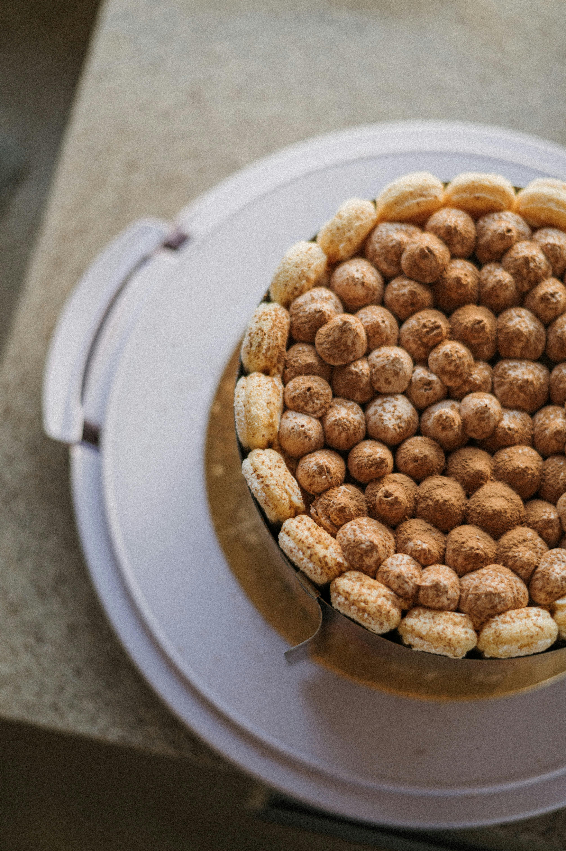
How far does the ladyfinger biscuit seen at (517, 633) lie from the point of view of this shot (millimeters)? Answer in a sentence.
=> It's roughly 378 millimetres from the lens.
